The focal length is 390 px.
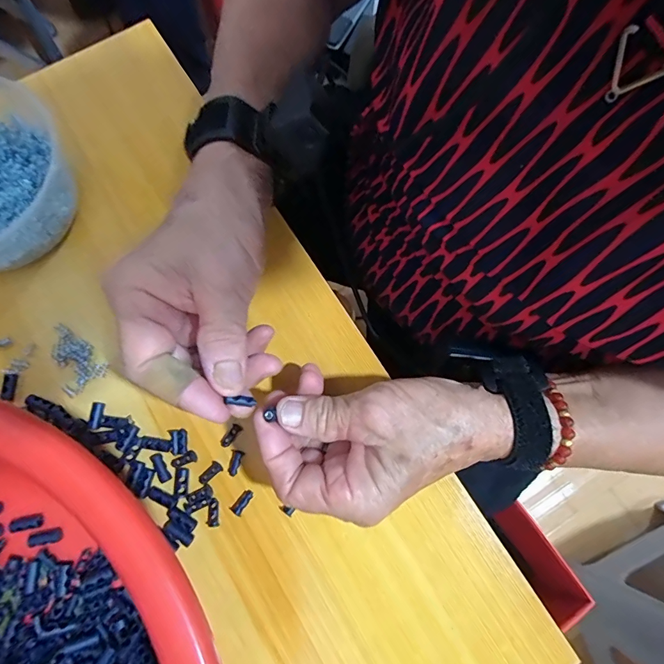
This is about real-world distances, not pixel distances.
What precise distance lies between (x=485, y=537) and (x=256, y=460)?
0.160m

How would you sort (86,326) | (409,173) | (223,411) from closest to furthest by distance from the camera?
1. (223,411)
2. (409,173)
3. (86,326)

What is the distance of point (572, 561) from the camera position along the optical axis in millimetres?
701

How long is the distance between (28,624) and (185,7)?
0.882 m

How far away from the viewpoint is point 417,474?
19.6 cm

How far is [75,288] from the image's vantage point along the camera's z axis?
29.5cm

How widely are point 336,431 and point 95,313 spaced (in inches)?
8.08

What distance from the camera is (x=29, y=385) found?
27.4 centimetres

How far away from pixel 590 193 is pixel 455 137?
0.082 m

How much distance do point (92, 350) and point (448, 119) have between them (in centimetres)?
28.3

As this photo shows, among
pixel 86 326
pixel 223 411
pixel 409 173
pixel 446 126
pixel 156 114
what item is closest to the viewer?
pixel 223 411

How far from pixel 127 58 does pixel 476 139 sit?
33.1cm

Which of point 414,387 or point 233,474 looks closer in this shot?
point 414,387

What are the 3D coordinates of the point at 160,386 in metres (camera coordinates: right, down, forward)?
(-0.084, 0.027, 0.189)

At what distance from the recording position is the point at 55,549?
24.8cm

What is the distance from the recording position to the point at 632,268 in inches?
7.06

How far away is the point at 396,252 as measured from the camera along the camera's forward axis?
1.026 ft

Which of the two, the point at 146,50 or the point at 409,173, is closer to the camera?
the point at 409,173

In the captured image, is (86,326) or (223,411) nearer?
(223,411)

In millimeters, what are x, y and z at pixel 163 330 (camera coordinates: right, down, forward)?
(-85, -1, 195)

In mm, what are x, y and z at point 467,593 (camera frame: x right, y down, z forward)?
(86, 167, 246)

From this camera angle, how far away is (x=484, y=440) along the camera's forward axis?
204 mm

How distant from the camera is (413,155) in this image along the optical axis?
0.253 m
